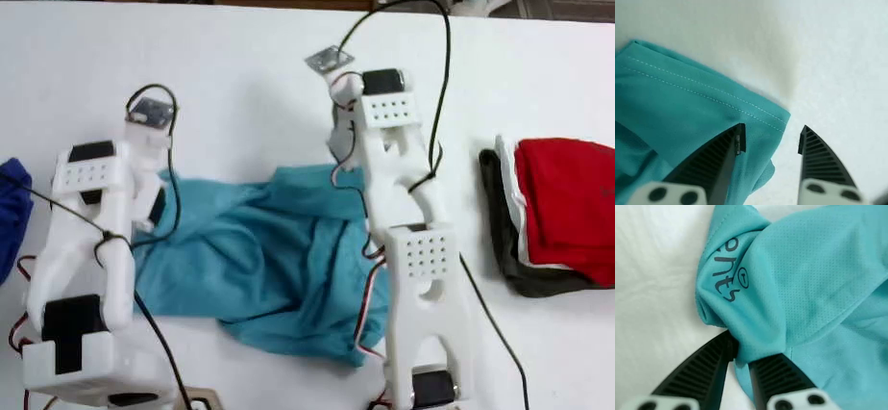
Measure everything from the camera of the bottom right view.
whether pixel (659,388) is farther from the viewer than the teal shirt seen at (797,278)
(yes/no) no
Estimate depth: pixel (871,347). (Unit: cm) approx. 16 cm
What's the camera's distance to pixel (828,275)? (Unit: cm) approx. 13 cm
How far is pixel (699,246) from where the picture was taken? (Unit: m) approx. 0.14 m
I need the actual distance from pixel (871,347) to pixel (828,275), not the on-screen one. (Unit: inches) approx. 3 in
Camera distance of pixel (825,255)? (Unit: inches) approx. 5 in
